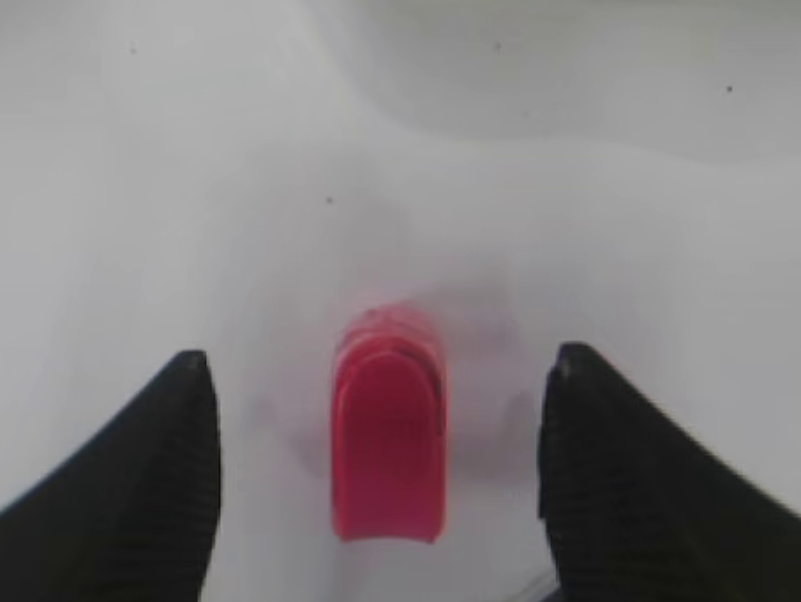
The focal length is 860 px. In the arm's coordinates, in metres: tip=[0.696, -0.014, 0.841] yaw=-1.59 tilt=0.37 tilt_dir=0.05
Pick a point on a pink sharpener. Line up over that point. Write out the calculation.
Pink sharpener: pixel (390, 443)
Spot straight below the gripper: (375, 339)
Error right in the picture ~ 0.002 m
Error up in the picture ~ -0.017 m
Picture right, in the arm's axes = (cos(yaw), sin(yaw)) = (cos(-1.59), sin(-1.59)) = (-0.019, -1.000)
Picture up, in the arm's axes = (-sin(yaw), cos(yaw)) = (1.000, -0.019)
Move = error right * picture right + error up * picture up = 0.002 * (-0.019, -1.000) + (-0.017) * (1.000, -0.019) = (-0.017, -0.002) m
New position = tip + move = (0.696, -0.014) + (-0.017, -0.002) = (0.679, -0.016) m
Length of the move = sqrt((-0.017)**2 + (-0.002)**2) = 0.017 m
Already lined up (within 0.02 m)? 0.017 < 0.02, so yes
